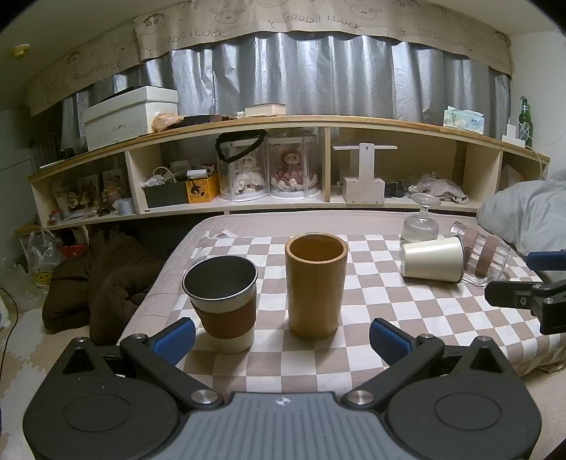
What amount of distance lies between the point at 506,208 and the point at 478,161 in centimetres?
35.6

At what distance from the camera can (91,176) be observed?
3.460 ft

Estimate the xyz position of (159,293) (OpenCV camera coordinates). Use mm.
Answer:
(-265, 76, 522)

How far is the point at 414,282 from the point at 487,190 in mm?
791

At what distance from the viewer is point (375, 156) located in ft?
3.220

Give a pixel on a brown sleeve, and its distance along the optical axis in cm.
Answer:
(229, 323), 28.0 cm

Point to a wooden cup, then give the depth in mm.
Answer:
[315,287], 286 mm

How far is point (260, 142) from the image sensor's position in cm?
85.2

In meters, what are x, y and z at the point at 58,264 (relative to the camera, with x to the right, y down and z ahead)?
(-1.009, 0.026, 0.873)

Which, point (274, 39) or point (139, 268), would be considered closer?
point (139, 268)

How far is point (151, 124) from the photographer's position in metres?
0.749

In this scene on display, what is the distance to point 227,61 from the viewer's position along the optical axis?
2.918 ft

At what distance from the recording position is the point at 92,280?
69.4cm

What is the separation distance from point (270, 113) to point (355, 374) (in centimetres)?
75.8

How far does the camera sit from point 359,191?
817mm

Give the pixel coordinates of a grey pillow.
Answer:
(531, 216)

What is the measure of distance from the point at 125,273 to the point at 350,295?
1.756 ft

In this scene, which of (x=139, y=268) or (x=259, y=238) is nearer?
(x=259, y=238)

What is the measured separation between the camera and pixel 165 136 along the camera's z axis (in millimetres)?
744

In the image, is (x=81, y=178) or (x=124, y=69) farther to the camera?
(x=81, y=178)
